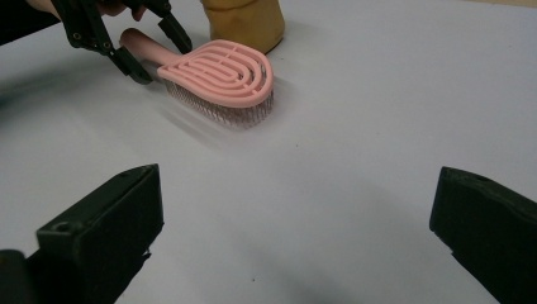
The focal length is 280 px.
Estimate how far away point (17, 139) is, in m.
0.272
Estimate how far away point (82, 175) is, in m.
0.225
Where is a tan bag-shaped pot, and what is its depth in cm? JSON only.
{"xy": [247, 22], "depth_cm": 26.7}
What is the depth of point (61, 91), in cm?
32.2
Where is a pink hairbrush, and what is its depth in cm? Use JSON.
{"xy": [218, 77], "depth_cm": 23.0}
